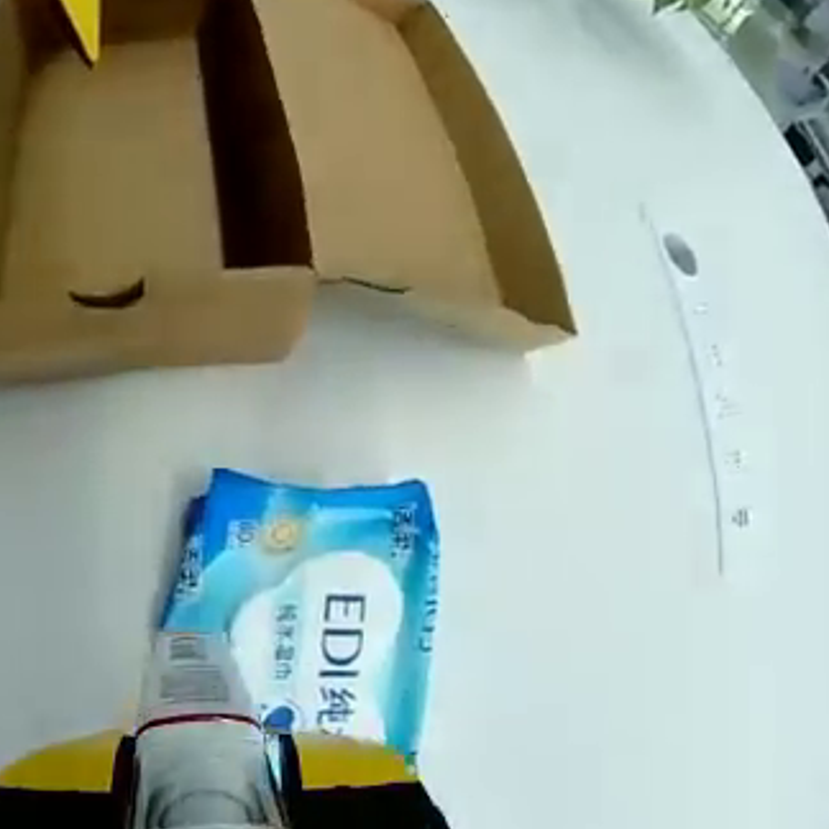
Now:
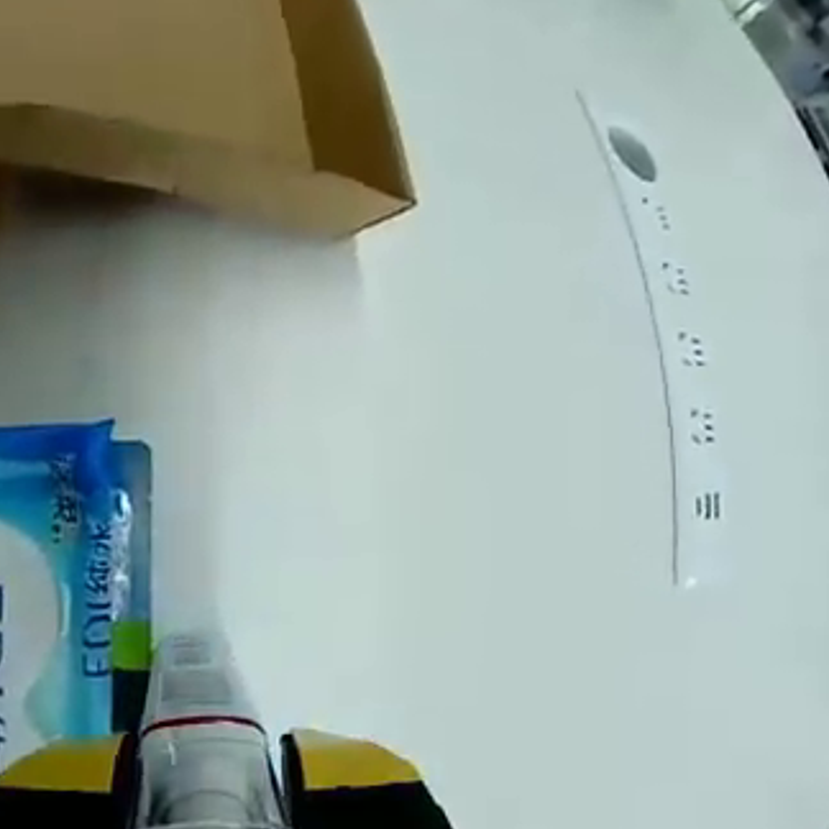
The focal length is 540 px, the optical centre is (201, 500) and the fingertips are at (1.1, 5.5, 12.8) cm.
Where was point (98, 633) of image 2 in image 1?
[431, 623]
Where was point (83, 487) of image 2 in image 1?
[420, 526]
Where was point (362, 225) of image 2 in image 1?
[538, 346]
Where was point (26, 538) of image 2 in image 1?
[379, 562]
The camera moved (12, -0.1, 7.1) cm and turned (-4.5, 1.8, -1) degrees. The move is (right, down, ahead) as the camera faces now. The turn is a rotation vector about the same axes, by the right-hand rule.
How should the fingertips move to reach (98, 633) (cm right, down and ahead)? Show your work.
Same point in image 1: (431, 623)
Lens distortion: too large to triangulate
Depth by eye ≈ 15.0 cm
Right of the camera ≈ -3.0 cm
Down from the camera ≈ 3.8 cm
Offset = (right, down, depth) - fingertips = (-3.0, 3.8, 15.0) - (1.1, 5.5, 12.8) = (-4.1, -1.7, 2.2) cm
Is that point where the fingertips would close? no
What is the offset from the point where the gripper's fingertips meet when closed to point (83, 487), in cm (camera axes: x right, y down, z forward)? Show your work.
Same point in image 1: (420, 526)
Lens distortion: small
With the camera's turn undone = (420, 526) rotated by (4.5, -1.8, 1) degrees = (400, 487)
Disparity in x = 400 - 83 = 317 px
Pixels from centre = 400 - 201 = 199 px
Depth = (focal length × move right - pixels from centre × move ahead) / disparity = (540 × 12 - 199 × 7.1) / 317 = (6480 - 1412.9) / 317 = 5067.1 / 317 = 16.0 cm
Right of the camera = (x - centre x) × depth / focal length = (83 - 201) × 16.0 / 540 = -3.5 cm
Down from the camera = (y - centre y) × depth / focal length = (487 - 500) × 16.0 / 540 = -0.4 cm
Offset = (right, down, depth) - fingertips = (-3.5, -0.4, 16.0) - (1.1, 5.5, 12.8) = (-4.6, -5.9, 3.2) cm
Is that point where the fingertips would close? no
